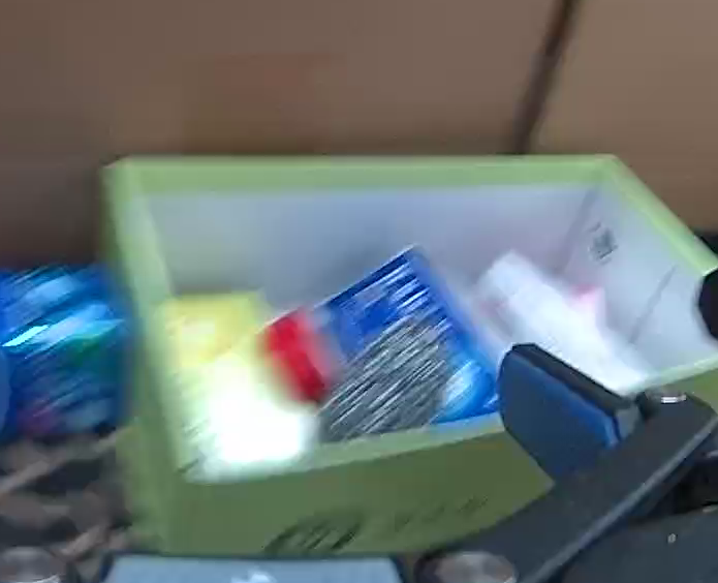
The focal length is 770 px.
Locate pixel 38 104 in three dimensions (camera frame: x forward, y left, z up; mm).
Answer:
(274, 124, 71)

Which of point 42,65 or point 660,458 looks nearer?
point 660,458

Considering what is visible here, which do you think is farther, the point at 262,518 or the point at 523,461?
the point at 523,461

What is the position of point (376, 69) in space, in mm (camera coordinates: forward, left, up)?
(334, -9, 98)

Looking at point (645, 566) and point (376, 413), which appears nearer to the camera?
point (645, 566)

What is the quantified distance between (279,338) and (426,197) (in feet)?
0.347

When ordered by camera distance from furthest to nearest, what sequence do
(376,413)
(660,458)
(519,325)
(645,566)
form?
1. (519,325)
2. (376,413)
3. (660,458)
4. (645,566)

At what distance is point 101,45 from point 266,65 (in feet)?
0.232

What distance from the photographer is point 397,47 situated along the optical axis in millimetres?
332

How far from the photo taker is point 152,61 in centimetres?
28.4

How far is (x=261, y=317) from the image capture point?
0.366 meters

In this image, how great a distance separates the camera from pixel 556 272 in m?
0.444

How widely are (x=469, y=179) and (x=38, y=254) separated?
0.208 m

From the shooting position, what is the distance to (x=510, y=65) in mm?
368

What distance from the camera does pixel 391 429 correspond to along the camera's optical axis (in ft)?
0.954

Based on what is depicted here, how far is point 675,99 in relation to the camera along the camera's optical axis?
437 mm

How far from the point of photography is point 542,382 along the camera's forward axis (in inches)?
5.00

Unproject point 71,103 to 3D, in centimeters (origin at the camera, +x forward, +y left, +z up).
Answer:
(28.1, 11.2, 7.2)

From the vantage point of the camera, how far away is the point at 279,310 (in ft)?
1.227

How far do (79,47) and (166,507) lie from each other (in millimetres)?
172

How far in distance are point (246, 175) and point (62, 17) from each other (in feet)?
0.347

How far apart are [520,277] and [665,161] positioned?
16.0 centimetres

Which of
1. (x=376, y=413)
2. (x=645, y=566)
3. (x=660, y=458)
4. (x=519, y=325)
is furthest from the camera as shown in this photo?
(x=519, y=325)
